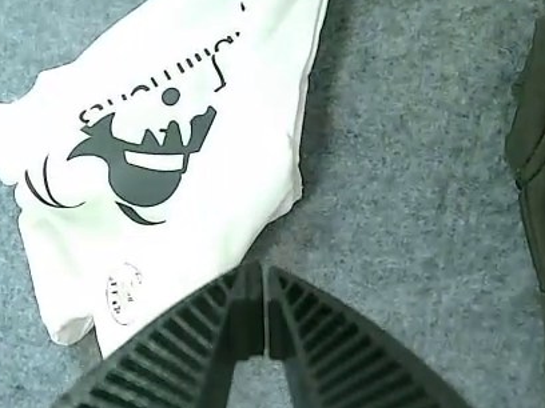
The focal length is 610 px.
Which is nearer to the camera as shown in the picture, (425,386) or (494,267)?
(425,386)

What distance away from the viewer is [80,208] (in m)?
0.28

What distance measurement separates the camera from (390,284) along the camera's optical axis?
0.860ft

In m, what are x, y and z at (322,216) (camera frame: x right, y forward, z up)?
(0.023, 0.275, -0.006)

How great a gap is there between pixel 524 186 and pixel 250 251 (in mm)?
123

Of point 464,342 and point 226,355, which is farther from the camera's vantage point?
point 464,342

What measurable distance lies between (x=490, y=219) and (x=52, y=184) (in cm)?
19.7

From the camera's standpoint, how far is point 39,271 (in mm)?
294

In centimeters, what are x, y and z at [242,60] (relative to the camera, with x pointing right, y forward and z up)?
(-1.3, 26.7, 6.4)

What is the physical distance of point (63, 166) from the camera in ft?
0.92

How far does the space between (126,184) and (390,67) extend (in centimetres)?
13.2

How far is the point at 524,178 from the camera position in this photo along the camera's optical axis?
0.810ft

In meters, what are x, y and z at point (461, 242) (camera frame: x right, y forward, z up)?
(0.080, 0.256, -0.016)

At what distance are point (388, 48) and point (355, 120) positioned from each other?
1.43 inches

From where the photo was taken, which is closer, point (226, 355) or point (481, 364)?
point (226, 355)

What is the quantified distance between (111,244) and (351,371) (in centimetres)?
19.9

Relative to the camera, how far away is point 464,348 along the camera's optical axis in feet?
0.82

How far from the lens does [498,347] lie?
247 mm

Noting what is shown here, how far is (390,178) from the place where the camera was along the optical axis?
268mm

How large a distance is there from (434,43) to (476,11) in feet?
0.07

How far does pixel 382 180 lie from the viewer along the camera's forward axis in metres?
0.27
